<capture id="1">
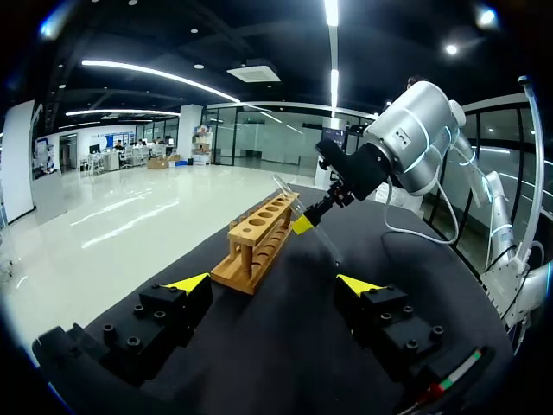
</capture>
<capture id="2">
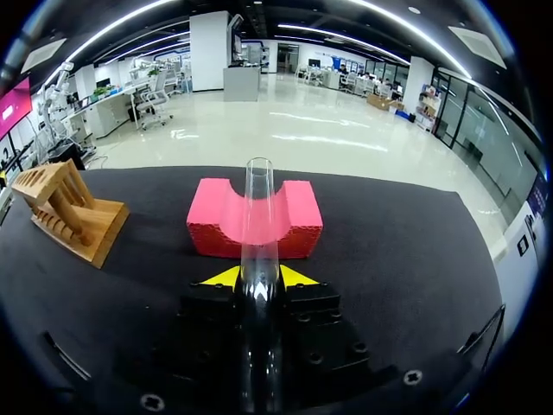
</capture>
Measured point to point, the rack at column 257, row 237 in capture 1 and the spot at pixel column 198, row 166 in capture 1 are 639 cm apart.
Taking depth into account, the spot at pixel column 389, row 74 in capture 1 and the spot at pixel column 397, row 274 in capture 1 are 376 cm apart.
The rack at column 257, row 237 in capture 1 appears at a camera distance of 22 cm.
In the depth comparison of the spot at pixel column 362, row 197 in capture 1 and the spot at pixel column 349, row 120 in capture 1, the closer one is the spot at pixel column 362, row 197 in capture 1.
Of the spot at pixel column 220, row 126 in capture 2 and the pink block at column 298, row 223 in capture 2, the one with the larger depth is the spot at pixel column 220, row 126 in capture 2.
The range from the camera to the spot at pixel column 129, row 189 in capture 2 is 17 cm.
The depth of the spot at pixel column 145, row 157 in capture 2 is 171 cm.
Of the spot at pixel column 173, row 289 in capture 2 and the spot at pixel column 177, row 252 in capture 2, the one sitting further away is the spot at pixel column 177, row 252 in capture 2.
